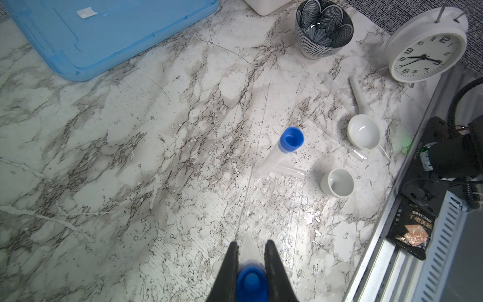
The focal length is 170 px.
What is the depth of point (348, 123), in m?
0.30
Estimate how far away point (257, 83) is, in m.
0.33
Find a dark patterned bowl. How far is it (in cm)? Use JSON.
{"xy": [324, 29], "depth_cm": 35.8}
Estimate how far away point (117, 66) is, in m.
0.30
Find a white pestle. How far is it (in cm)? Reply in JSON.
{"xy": [359, 95], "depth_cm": 33.8}
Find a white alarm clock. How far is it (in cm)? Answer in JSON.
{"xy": [425, 49], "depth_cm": 31.1}
